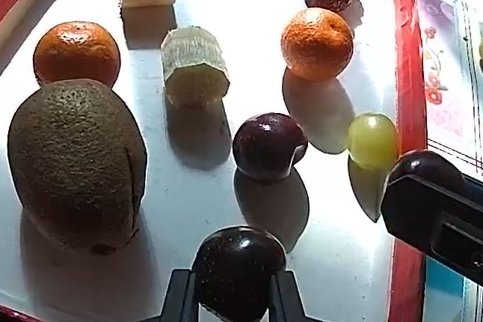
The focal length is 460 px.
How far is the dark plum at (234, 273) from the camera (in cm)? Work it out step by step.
Actual size: about 2.6 cm
Endpoints: (217, 316), (254, 228)
Size in pixels = sqrt((254 - 217)^2 + (316 - 228)^2) = 95 px
Distance from the camera = focal length * actual size / size in pixels = 460 * 2.6 / 95 = 12.6 cm
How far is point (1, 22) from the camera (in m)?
0.193
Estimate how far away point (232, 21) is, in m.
0.236
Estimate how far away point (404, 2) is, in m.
0.249
